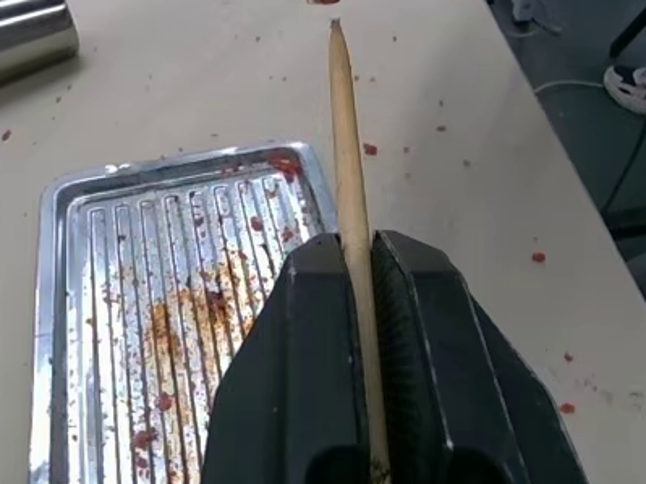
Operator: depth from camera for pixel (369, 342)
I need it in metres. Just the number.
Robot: 0.082
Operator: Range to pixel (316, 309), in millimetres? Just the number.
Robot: 73
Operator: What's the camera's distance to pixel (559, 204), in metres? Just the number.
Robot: 0.291
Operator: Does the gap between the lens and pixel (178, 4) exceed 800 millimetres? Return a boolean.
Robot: False
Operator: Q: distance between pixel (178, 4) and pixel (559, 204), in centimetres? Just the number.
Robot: 29.0
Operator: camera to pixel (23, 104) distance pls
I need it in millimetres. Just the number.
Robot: 374
